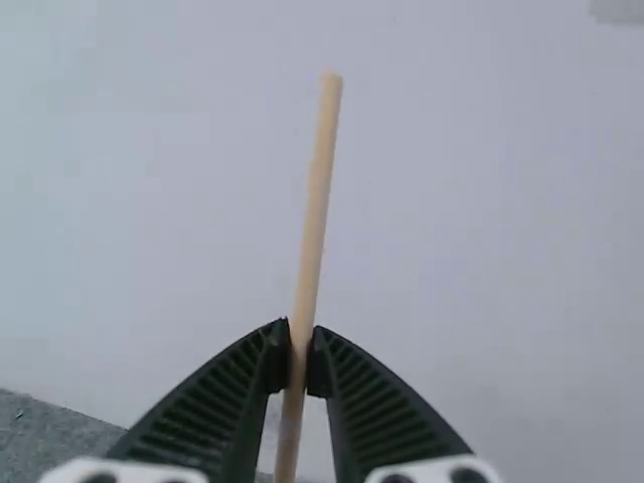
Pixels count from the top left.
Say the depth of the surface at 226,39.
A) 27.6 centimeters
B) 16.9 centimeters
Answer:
A
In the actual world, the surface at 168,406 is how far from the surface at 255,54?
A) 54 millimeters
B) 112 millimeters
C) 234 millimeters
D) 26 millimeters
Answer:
C
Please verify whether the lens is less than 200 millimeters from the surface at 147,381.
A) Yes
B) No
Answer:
B
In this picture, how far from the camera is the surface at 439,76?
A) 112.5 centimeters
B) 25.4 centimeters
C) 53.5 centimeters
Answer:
B
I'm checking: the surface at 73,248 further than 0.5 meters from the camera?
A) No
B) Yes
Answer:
A
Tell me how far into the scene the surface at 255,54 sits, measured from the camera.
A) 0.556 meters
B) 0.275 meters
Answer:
B
